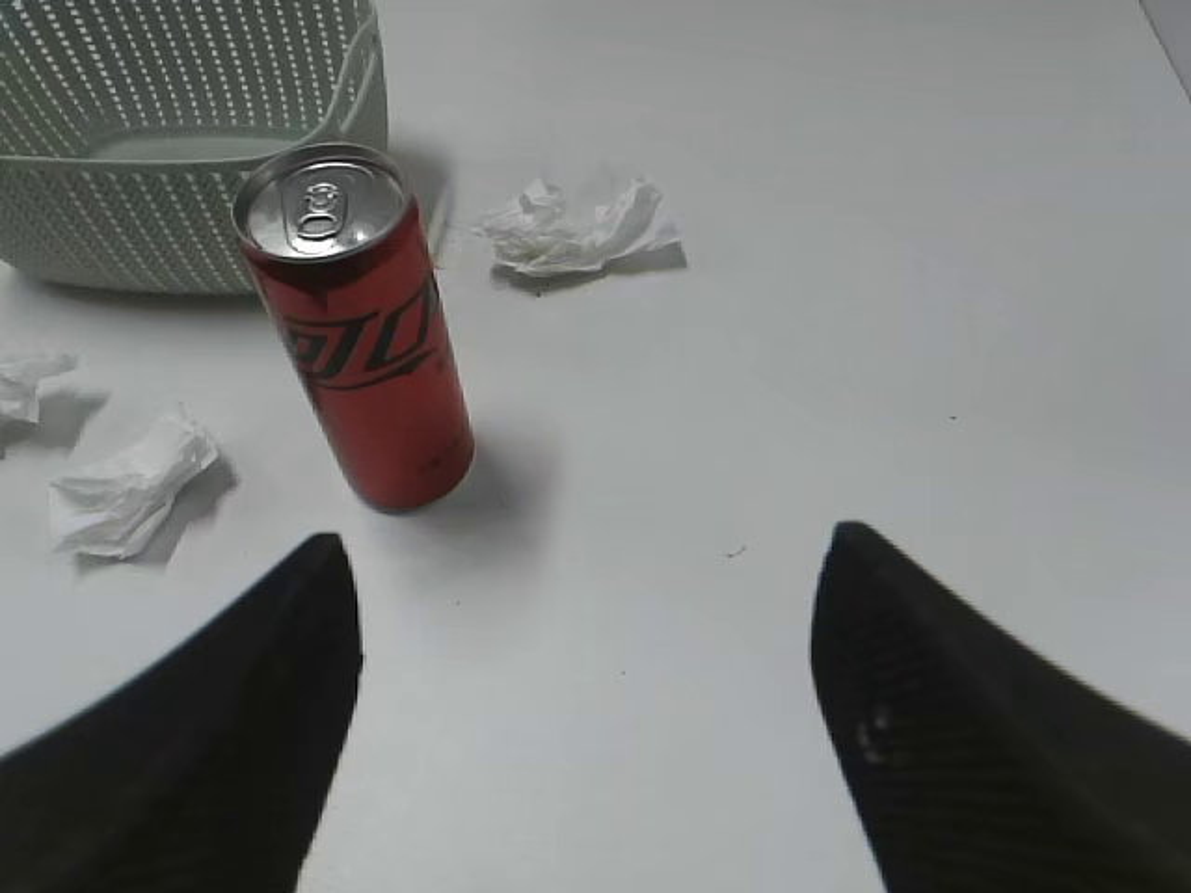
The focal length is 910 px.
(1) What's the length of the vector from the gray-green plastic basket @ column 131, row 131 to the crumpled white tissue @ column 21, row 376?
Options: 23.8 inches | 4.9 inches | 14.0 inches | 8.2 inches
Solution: 8.2 inches
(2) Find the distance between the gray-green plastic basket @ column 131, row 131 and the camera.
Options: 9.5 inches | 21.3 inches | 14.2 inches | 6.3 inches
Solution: 21.3 inches
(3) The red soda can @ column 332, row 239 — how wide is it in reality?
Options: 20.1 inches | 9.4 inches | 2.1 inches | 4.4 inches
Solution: 2.1 inches
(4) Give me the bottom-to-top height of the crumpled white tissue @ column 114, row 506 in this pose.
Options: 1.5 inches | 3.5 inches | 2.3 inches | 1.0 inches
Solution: 1.0 inches
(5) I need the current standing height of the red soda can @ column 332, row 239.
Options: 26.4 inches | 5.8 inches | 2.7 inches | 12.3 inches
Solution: 5.8 inches
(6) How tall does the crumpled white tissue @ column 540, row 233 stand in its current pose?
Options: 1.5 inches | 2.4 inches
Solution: 1.5 inches
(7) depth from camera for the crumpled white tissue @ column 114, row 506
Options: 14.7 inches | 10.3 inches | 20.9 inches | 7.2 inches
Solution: 14.7 inches
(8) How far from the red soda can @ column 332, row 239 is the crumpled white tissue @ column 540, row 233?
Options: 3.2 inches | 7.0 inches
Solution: 7.0 inches
